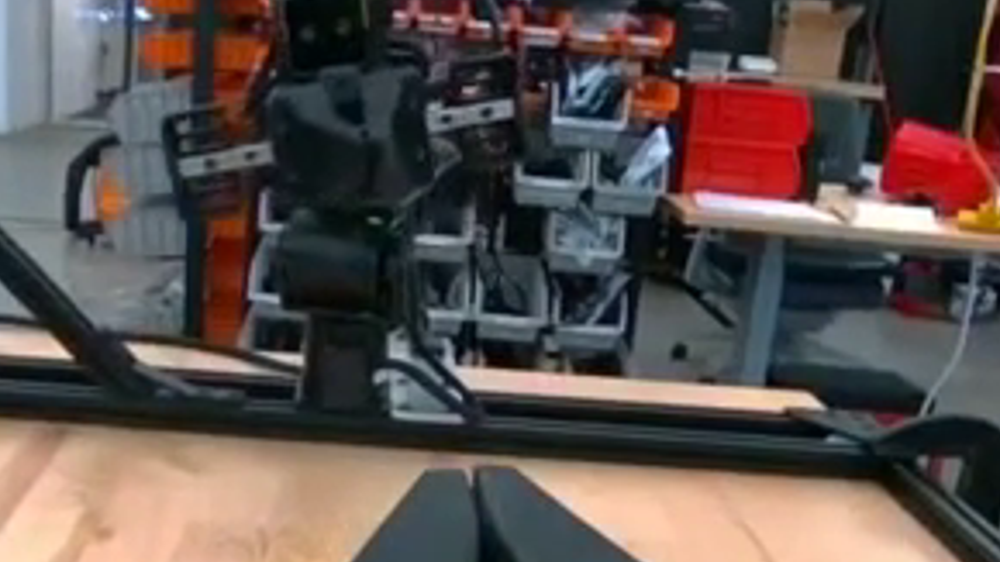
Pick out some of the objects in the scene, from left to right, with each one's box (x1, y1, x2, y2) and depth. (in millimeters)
1. red plastic bin: [683, 138, 803, 200], 2413 mm
2. red plastic bin: [686, 83, 814, 148], 2398 mm

